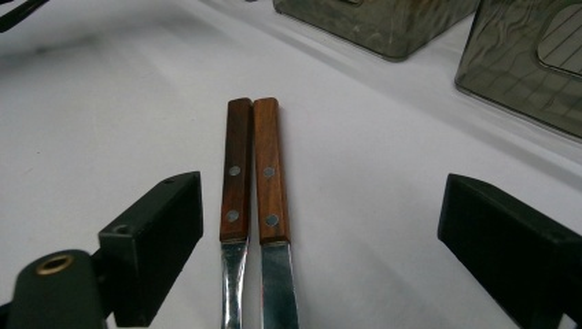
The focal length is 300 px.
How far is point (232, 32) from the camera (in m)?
0.274
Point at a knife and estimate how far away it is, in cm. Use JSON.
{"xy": [279, 305], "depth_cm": 11.5}
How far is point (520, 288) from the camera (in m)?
0.065
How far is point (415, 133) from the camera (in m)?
0.167
